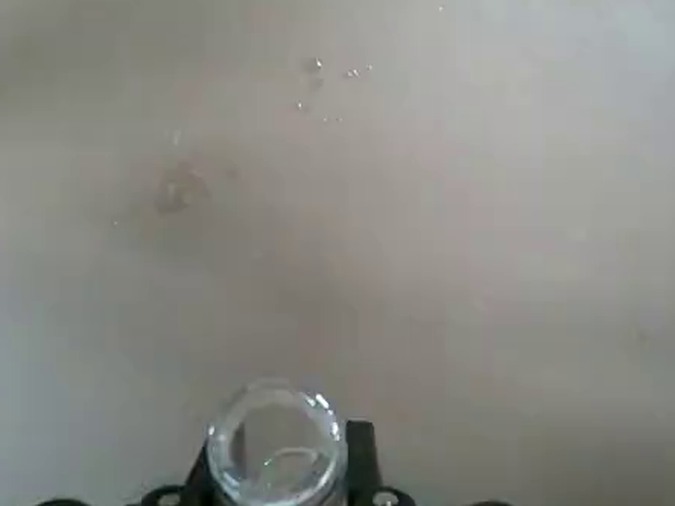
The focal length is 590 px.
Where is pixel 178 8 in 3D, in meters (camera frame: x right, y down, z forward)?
(-0.092, -0.142, 0.341)

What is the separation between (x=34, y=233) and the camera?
0.317 metres

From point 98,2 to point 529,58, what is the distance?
0.252 metres

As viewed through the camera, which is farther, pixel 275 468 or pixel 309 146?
pixel 309 146

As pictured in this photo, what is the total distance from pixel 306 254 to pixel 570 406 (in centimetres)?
15.8

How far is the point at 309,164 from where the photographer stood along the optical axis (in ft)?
1.065

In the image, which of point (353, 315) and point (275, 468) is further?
point (353, 315)

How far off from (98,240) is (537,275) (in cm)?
23.7

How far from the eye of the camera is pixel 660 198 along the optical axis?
323 millimetres

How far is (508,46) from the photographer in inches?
13.30

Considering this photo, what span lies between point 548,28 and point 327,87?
5.17 inches

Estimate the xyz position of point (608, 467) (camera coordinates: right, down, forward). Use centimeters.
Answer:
(13.7, 10.9, 29.8)

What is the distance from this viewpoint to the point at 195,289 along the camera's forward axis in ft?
1.025

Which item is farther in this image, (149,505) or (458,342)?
(458,342)

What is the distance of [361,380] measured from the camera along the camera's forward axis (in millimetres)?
304

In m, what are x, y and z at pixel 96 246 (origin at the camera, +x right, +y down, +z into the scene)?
(-0.130, -0.003, 0.316)

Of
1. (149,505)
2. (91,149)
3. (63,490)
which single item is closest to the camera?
(149,505)

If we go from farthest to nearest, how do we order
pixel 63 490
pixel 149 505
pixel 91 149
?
pixel 91 149
pixel 63 490
pixel 149 505

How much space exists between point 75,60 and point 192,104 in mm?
74

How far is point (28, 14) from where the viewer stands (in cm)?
34.0

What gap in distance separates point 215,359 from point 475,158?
0.580ft

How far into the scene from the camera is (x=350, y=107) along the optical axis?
331 mm

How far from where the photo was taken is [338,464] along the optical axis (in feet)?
0.392
